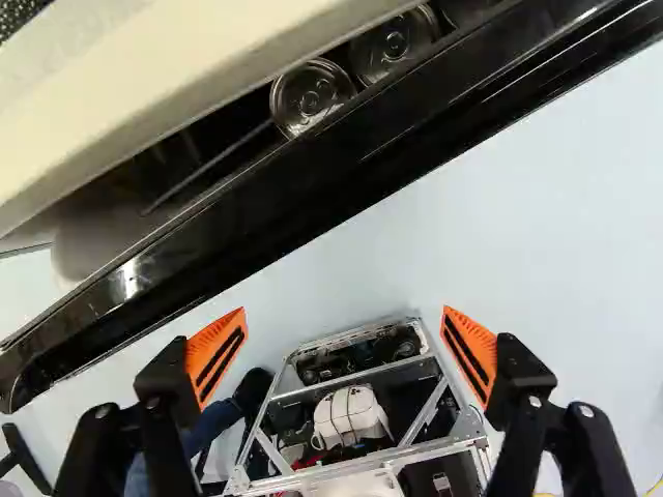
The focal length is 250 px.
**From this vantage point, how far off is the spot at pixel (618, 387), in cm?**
Approx. 101.5 centimeters.

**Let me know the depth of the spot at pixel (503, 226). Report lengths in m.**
Approx. 0.860 meters.

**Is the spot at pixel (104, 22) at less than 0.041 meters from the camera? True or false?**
False.

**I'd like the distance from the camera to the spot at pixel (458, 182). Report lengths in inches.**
Approx. 32.7 inches.

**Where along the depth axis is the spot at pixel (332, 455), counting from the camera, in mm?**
Approx. 616 millimeters.

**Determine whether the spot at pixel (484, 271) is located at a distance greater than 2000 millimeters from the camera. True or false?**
False.

